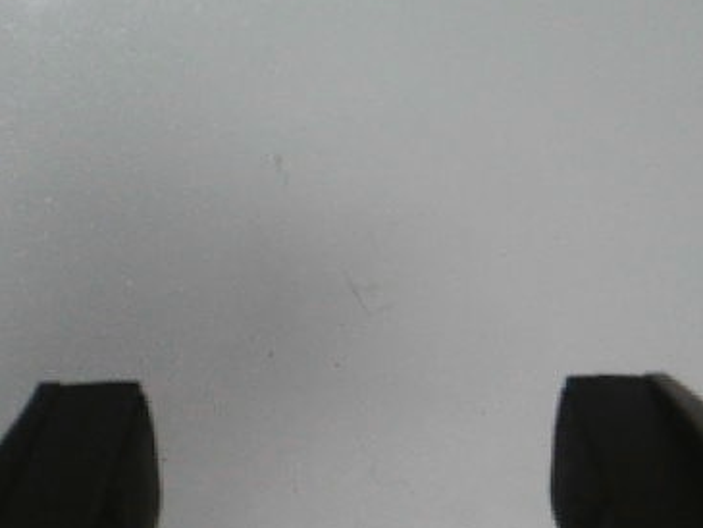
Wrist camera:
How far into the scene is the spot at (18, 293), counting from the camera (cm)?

approx. 36.1 cm

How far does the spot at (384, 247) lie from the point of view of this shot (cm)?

approx. 37.2 cm

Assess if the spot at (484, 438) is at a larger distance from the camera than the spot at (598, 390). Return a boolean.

true

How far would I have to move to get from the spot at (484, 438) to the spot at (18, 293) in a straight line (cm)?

approx. 18.4 cm

